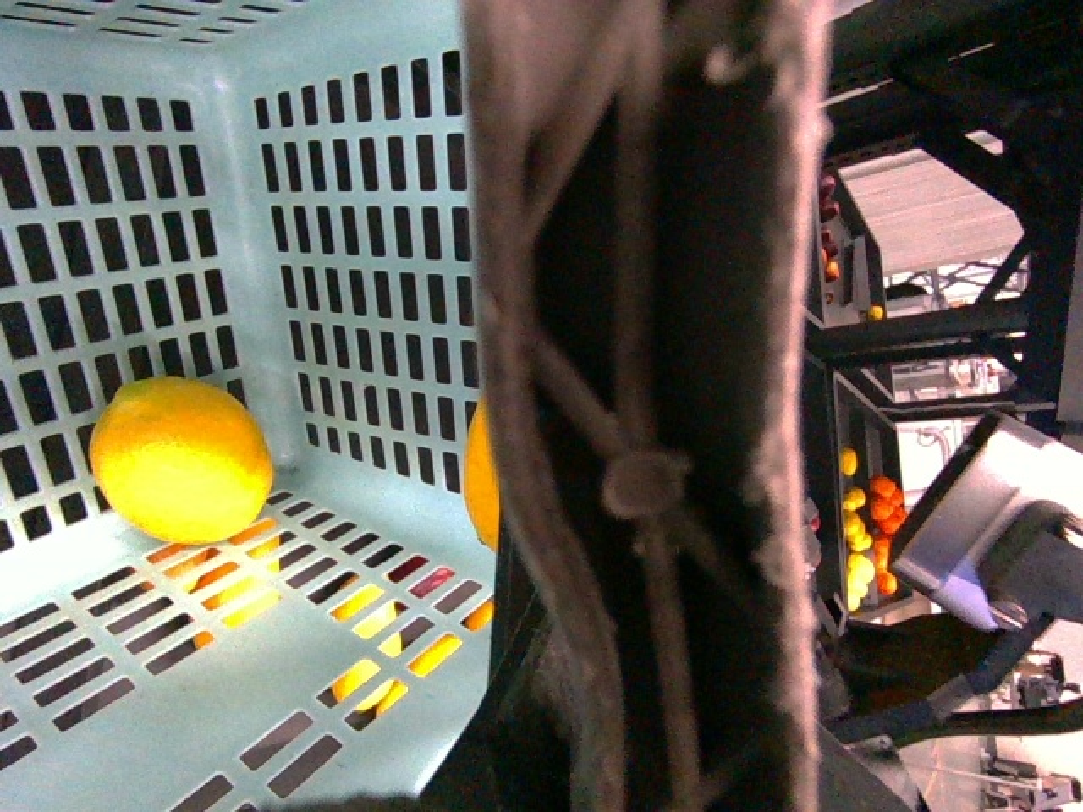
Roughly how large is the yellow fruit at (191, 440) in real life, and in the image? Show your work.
Physical size ≈ 6.5 cm
Edge pixels: (146, 532), (217, 390)
Size in the image = √((217 - 146)² + (532 - 390)²) = 159 px
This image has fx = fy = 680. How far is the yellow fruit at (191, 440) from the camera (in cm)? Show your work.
Distance from the camera = focal length × physical size / size in the image = 680 × 6.5 / 159 = 27.8 cm
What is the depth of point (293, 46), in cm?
27.4
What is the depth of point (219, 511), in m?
0.287
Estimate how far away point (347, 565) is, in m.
0.302
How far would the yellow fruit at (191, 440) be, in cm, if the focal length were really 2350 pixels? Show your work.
Distance from the camera = focal length × physical size / size in the image = 2350 × 6.5 / 159 = 96.1 cm
